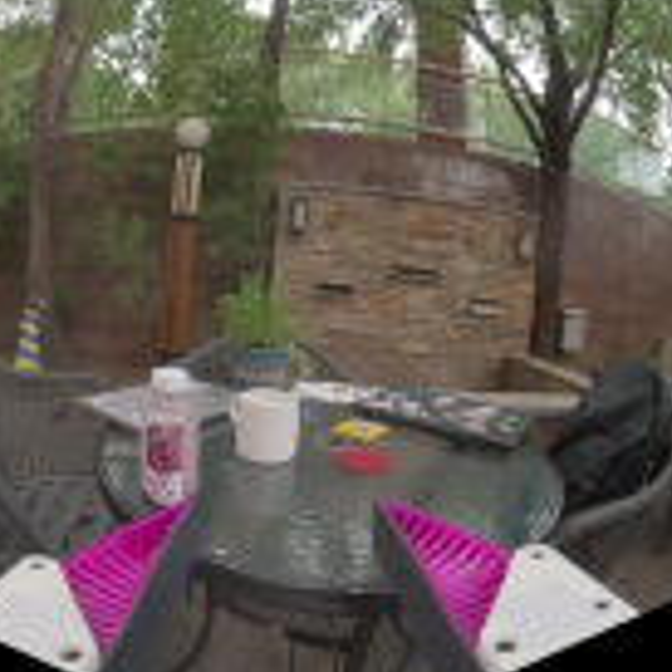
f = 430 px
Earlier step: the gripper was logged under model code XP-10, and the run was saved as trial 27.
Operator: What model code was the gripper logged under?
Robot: XP-10
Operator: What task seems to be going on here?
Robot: The open gripper seems to be approaching the items on an outdoor glass table, perhaps to pick one up.
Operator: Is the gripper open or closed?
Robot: The gripper is open.
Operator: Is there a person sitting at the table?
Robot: No, nobody is sitting at the table.
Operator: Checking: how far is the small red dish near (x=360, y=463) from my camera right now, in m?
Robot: 0.66 metres
